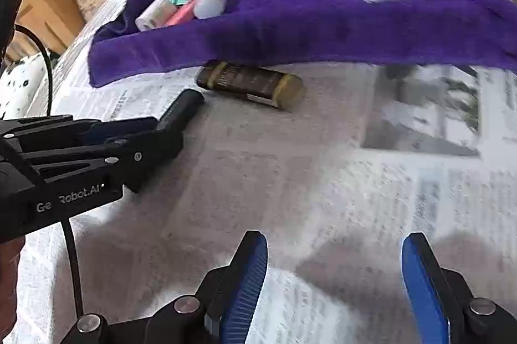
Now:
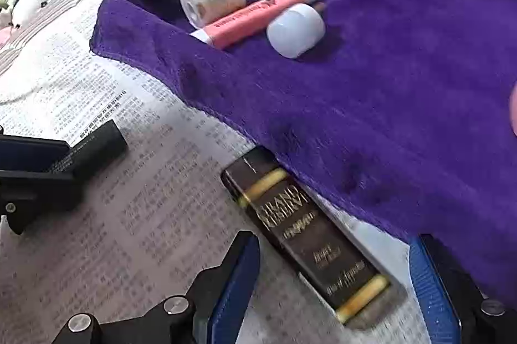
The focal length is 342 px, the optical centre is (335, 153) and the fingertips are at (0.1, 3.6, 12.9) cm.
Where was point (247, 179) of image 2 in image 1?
[207, 73]
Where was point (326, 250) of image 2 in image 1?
[256, 77]
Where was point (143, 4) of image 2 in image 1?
[117, 37]
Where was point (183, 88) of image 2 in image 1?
[161, 62]
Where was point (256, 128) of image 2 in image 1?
[206, 54]
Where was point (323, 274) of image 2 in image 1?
[257, 86]
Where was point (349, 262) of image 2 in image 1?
[269, 75]
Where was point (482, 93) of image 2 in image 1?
out of view
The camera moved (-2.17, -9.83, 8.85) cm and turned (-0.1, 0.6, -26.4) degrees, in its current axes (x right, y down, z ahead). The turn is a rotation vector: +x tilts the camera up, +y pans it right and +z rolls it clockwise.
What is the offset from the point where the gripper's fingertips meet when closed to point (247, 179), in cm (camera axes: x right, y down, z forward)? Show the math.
In image 1: (207, 73)
Lens distortion: too large to triangulate
Depth by eye ≈ 12.8 cm
Right of the camera = (x - centre x) × depth / focal length = (247 - 335) × 12.8 / 342 = -3.3 cm
Down from the camera = (y - centre y) × depth / focal length = (179 - 153) × 12.8 / 342 = 1.0 cm
Offset = (right, down, depth) - fingertips = (-3.3, 1.0, 12.8) - (0.1, 3.6, 12.9) = (-3.4, -2.6, -0.1) cm
Between the fingers? no
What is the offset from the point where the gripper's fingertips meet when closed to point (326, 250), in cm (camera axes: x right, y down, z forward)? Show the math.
In image 1: (256, 77)
Lens distortion: small
Corrected for the turn = (256, 77) rotated by (0.1, -0.6, 26.4) degrees = (295, 48)
Shift in y = 48 - 250 = -202 px
Pixels from centre = 48 - 153 = -105 px
Depth = (focal length × move down - pixels from centre × move ahead) / shift = (342 × (-9.83) - (-105) × 8.85) / (-202) = (-3361.86 - (-929.25)) / (-202) = -2432.61 / (-202) = 12.0 cm
Right of the camera = (x - centre x) × depth / focal length = (326 - 335) × 12.0 / 342 = -0.3 cm
Down from the camera = (y - centre y) × depth / focal length = (250 - 153) × 12.0 / 342 = 3.4 cm
Offset = (right, down, depth) - fingertips = (-0.3, 3.4, 12.0) - (0.1, 3.6, 12.9) = (-0.4, -0.2, -0.9) cm
Between the fingers? yes
